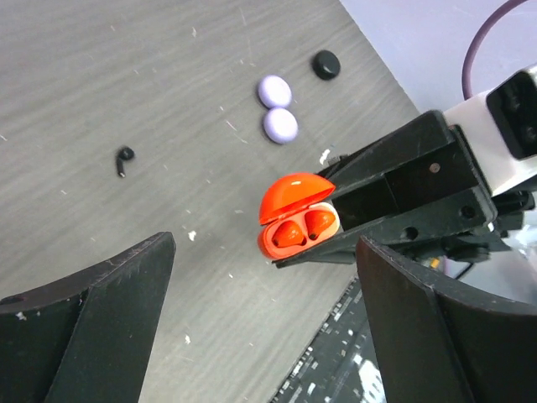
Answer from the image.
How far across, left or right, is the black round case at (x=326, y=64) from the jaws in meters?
My estimate is 0.09 meters to the right.
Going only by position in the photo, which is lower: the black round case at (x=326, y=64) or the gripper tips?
The gripper tips are lower in the photo.
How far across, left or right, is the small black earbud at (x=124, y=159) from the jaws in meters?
My estimate is 0.15 meters to the left.
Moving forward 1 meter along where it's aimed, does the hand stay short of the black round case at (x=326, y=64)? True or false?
False.
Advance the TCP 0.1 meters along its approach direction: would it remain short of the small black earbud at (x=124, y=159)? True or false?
True.
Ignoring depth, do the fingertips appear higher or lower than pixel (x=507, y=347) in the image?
The fingertips are higher in the image.
